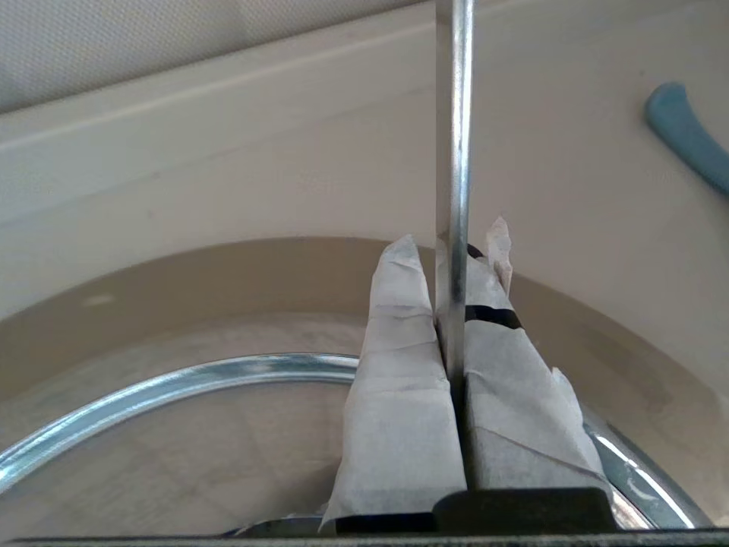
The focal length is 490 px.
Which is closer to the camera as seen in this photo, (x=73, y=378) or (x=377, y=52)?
(x=73, y=378)

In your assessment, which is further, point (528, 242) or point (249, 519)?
point (528, 242)

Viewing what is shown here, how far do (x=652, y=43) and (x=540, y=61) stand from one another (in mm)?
63

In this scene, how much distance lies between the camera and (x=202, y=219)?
0.550 feet

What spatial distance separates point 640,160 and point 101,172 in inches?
7.99

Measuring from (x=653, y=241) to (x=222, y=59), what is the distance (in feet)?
0.545

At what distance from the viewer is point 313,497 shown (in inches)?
4.98

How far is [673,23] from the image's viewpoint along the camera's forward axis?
0.771 ft

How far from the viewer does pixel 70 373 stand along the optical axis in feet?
0.449

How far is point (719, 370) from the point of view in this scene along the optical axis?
0.486 feet

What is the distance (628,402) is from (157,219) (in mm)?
160

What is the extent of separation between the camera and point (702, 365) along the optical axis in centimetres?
14.9

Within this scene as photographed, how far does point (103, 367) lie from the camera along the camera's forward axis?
0.448 ft

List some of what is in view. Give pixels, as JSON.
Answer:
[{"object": "ring", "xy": [189, 381]}, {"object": "straight steel utensil handle", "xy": [455, 115]}]

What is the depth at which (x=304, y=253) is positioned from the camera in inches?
6.29

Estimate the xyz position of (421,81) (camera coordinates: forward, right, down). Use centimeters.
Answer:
(20.0, 2.3, -7.9)

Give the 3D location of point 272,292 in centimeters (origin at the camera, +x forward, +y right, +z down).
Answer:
(15.2, -2.8, 0.6)

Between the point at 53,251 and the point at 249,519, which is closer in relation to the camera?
the point at 249,519
